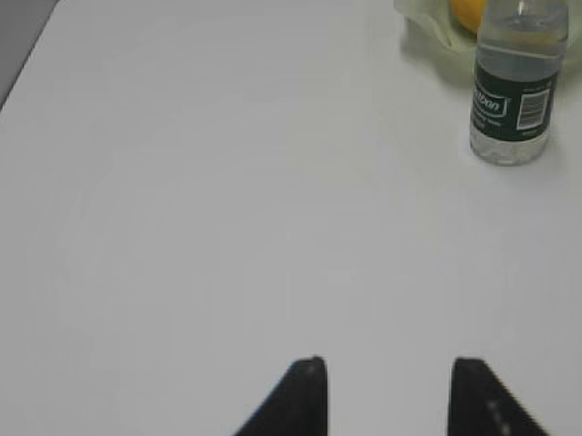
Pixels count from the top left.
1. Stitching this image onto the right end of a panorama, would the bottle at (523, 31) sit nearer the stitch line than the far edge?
no
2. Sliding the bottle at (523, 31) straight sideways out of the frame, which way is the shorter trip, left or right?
right
